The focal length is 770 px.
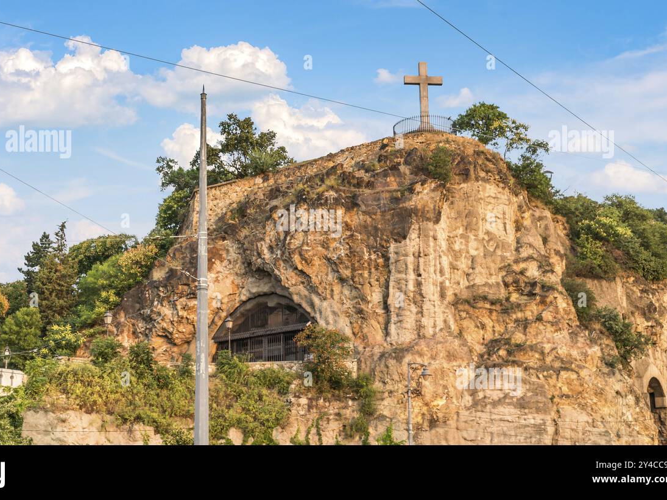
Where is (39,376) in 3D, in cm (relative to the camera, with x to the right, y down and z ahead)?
(-1200, 518, 3113)

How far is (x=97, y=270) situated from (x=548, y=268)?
3025 cm

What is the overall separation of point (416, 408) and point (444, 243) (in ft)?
24.1

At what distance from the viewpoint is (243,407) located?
3151cm

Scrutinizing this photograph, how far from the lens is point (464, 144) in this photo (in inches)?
1432

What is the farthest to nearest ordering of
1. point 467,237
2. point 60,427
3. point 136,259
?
point 136,259 → point 467,237 → point 60,427

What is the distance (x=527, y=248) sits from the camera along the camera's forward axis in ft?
115

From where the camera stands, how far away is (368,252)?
33.4m

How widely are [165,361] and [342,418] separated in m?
10.5

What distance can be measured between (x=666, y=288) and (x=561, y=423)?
635 inches

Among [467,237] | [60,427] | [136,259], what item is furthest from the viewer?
[136,259]

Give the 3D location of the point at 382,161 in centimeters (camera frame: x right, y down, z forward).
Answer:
(225, -408, 3572)

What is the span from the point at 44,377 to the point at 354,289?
13.3 metres

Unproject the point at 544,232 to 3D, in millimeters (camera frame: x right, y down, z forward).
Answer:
(10387, -869, 38259)

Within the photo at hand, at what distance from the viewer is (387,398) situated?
30.7m

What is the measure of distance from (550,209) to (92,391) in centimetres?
2452

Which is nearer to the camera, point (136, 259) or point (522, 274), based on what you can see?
point (522, 274)

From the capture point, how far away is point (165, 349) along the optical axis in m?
37.8

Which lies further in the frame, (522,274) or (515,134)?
(515,134)

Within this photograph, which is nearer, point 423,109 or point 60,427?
point 60,427

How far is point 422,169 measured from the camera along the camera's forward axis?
34.6 meters

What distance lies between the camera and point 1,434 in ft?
91.2

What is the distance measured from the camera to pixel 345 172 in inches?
1416
